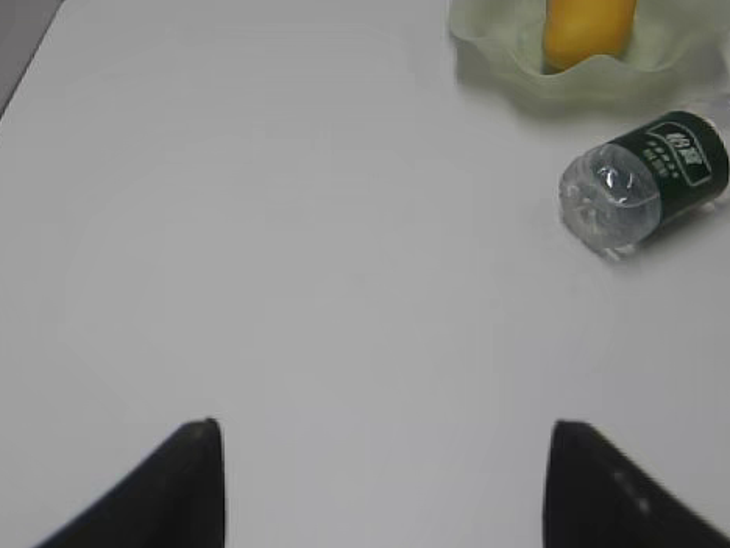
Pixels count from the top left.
**Question:** Looking at the image, how far left or right of the fingertips is the bottle at (696, 156)?
**Answer:** right 0.176 m

**Question:** How far should I advance the hand so its fingertips are level with the bottle at (696, 156)?
**Answer:** 0.319 m

